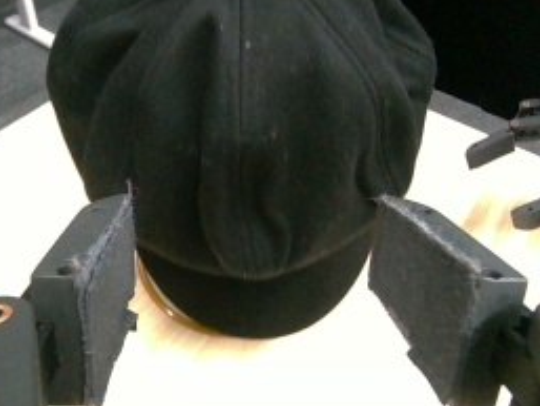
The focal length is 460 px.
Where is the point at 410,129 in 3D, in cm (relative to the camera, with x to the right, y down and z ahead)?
(6.7, -3.6, 23.1)

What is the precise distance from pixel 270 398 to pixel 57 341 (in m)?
0.287

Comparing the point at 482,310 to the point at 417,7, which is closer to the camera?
the point at 482,310

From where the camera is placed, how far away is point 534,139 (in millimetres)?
418

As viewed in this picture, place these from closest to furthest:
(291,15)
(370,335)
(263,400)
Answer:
(291,15)
(263,400)
(370,335)

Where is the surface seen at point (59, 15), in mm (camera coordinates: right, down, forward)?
(-900, -804, 1851)

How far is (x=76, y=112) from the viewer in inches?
8.99

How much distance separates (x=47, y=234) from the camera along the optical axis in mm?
382

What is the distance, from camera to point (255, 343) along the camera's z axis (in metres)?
0.352

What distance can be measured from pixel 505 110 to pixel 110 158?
4.816 feet

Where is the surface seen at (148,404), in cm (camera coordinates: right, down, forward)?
(-8.5, 14.0, 30.8)

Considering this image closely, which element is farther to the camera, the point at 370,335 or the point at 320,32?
the point at 370,335

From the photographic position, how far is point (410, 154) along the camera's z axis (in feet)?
0.788

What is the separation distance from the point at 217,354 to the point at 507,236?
30.3cm

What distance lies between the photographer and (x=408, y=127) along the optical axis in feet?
0.751

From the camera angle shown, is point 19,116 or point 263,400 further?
point 19,116

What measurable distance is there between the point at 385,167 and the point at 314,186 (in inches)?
1.72

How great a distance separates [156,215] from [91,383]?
15.6 centimetres

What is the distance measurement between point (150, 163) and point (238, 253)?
6.1cm

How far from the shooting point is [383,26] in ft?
0.821

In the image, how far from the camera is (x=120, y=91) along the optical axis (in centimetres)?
20.7

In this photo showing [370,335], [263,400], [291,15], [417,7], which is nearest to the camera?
[291,15]

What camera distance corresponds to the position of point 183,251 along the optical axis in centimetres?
23.1
